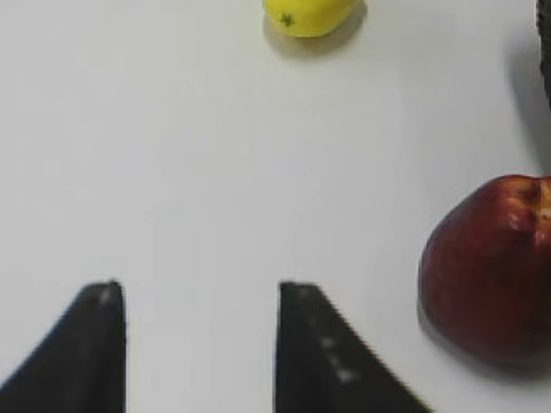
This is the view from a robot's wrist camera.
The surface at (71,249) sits 40 cm from the camera.
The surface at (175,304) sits 39 cm from the camera.
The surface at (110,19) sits 50 cm from the camera.
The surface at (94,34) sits 49 cm from the camera.
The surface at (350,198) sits 43 cm from the camera.
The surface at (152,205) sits 42 cm from the camera.
